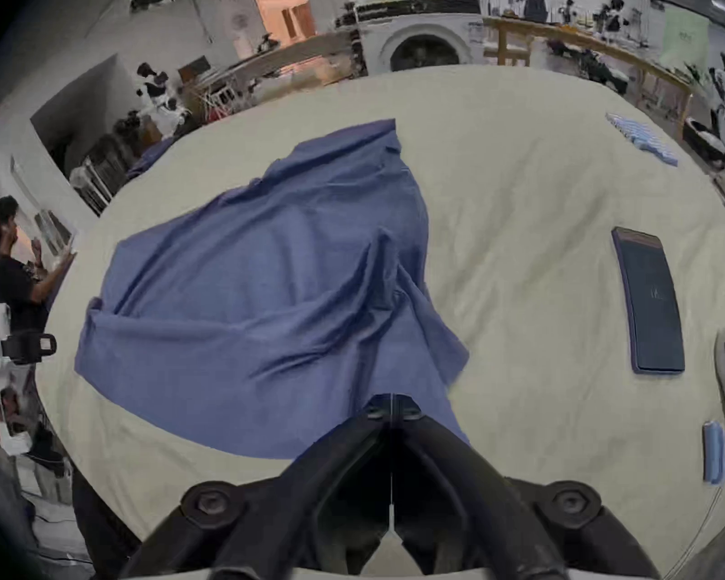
For this image, is the camera closer to the spot at (519, 410) or not, when compared with the spot at (437, 277)? (Y/N)
Y

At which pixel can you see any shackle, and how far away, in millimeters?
I don't see the shackle anywhere in the frame.

Which lies at the greater depth: the spot at (375, 215) or the spot at (553, 290)?
When the spot at (375, 215) and the spot at (553, 290) are compared by camera distance, the farther is the spot at (375, 215).

Give the pixel coordinates of any cloth.
(396, 367)

